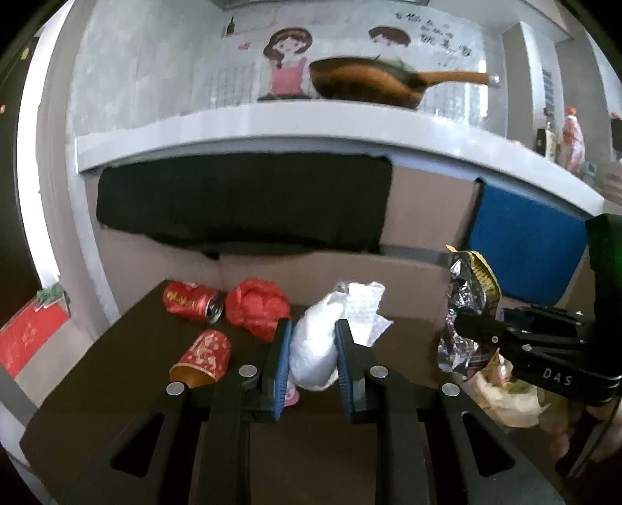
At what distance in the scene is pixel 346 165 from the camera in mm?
320

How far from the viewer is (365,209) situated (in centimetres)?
33.9

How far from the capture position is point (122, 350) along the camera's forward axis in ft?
0.907

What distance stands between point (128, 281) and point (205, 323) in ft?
1.307

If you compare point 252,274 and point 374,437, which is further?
point 252,274

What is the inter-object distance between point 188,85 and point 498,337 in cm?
123.1

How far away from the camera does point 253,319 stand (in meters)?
0.341

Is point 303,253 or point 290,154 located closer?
point 290,154

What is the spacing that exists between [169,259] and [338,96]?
54.0cm

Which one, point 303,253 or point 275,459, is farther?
point 303,253

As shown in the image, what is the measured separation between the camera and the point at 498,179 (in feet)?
0.951

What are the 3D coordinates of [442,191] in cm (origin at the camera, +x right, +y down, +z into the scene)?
(20.0, -10.8, 31.5)

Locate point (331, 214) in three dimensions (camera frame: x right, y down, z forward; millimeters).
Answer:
(29, -71, 348)

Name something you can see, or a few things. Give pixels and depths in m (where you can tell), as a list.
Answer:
- crumpled white tissue [315, 350]: 0.096 m
- dark tabletop [117, 369]
- red cup [204, 356]: 0.244 m

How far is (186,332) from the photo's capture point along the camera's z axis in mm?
346

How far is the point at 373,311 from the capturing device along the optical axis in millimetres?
116

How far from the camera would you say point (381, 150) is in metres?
0.322

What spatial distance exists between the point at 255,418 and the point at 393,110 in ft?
1.123
